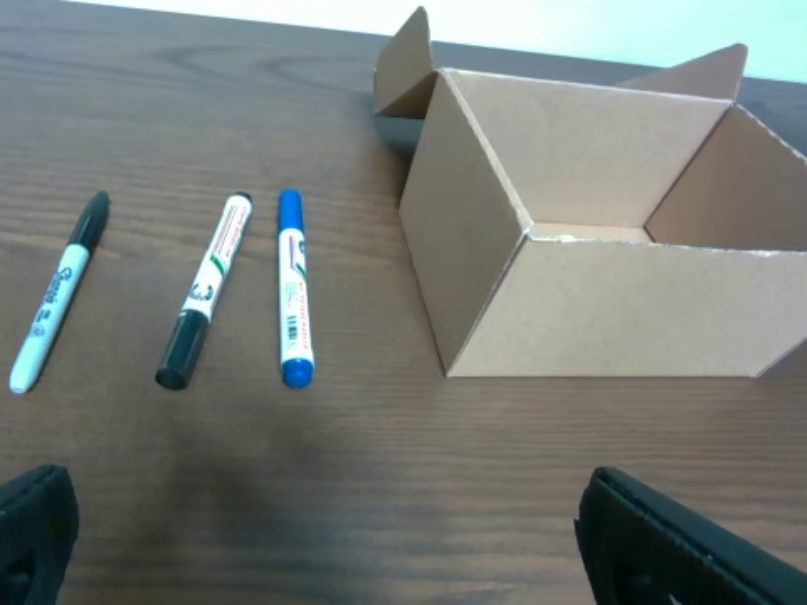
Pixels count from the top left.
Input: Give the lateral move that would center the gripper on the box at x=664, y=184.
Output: 9.3 inches to the right
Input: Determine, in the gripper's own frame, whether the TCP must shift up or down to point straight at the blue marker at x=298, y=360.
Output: down
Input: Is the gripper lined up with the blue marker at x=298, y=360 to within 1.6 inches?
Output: nope
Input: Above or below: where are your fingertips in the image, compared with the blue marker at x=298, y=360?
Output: below
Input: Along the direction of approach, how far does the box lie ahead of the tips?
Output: 11.9 inches
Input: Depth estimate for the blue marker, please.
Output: 10.1 inches
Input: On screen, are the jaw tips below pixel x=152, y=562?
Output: nope
